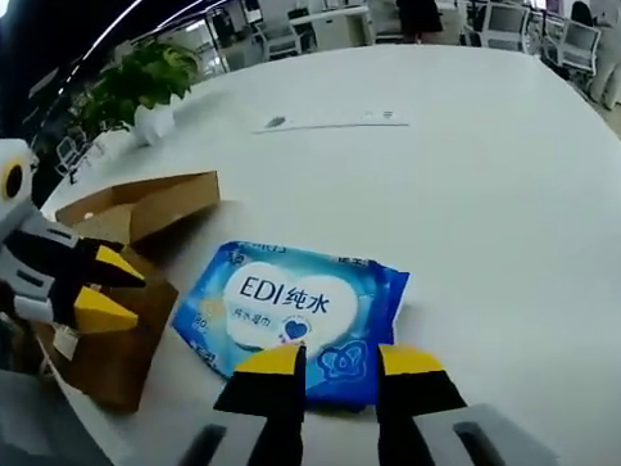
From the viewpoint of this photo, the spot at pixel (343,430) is 155 mm away.
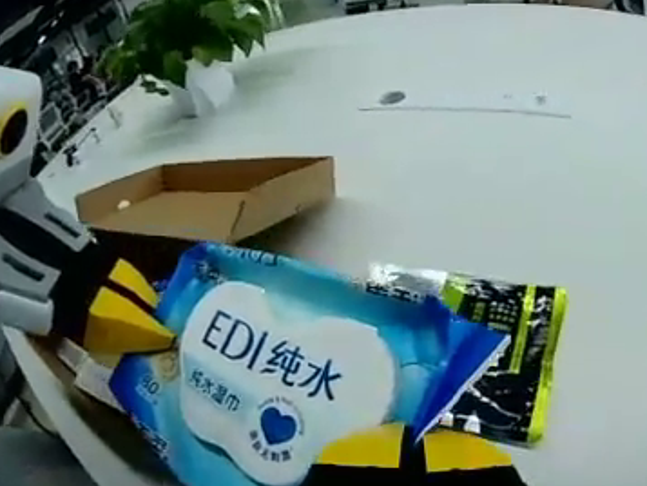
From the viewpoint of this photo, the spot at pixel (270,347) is 150 mm away.
